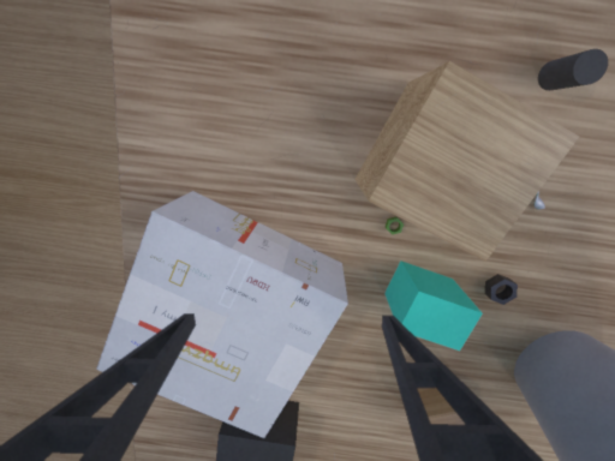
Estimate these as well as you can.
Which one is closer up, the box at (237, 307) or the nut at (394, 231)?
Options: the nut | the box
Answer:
the box
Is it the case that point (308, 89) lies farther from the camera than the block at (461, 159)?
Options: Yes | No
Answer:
Yes
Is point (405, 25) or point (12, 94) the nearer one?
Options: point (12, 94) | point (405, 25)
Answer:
point (405, 25)
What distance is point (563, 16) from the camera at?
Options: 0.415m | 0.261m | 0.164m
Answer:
0.164m
